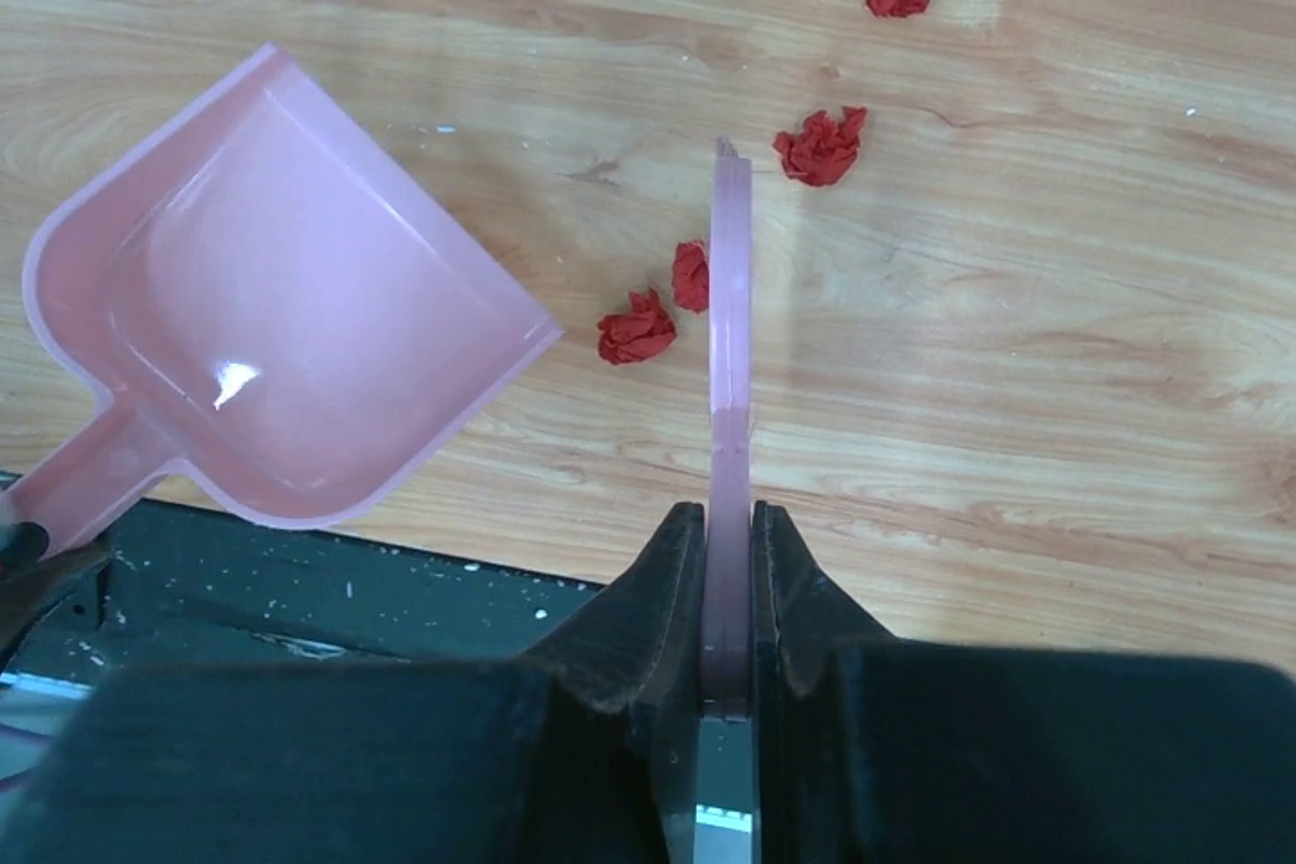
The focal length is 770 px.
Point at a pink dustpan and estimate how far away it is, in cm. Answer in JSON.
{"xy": [288, 324], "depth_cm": 27.1}
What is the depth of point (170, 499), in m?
0.412
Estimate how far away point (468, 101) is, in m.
0.352
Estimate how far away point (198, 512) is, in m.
0.413
